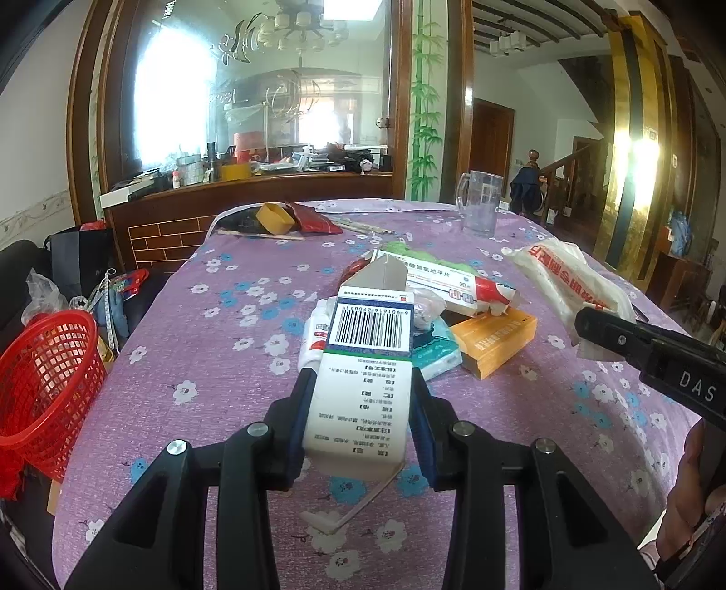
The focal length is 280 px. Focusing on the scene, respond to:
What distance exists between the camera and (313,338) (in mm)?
217

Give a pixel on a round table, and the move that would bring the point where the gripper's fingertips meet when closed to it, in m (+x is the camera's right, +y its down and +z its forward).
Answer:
(236,291), offset (-0.157, -0.050, 0.198)

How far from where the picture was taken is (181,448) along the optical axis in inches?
2.40

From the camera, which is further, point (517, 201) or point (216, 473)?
point (517, 201)

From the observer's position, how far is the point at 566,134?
3396 millimetres

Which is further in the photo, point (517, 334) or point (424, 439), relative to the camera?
point (517, 334)

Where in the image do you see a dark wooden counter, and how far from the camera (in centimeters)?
(254, 191), 81.1 centimeters

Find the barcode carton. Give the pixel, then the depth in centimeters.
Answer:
(363, 363), 10.2 centimeters

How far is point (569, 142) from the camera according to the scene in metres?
3.38

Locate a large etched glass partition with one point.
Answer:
[254, 91]

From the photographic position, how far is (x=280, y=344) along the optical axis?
0.25 m

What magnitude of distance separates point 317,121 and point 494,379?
1.04 metres

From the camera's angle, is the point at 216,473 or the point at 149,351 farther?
the point at 149,351

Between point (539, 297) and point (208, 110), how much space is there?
4.020ft

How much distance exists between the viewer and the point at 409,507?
12.7cm

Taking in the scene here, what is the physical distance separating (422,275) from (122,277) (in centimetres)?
110.8

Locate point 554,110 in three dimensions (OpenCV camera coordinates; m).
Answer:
(3.671, -3.648, 3.357)

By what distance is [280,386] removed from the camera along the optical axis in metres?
0.20

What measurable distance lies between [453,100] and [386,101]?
0.879 feet

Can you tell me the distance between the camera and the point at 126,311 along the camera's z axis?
670 mm

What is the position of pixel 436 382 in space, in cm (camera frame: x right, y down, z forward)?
(6.1, 6.5, 21.5)

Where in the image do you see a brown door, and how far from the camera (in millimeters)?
[492, 136], 3784 millimeters
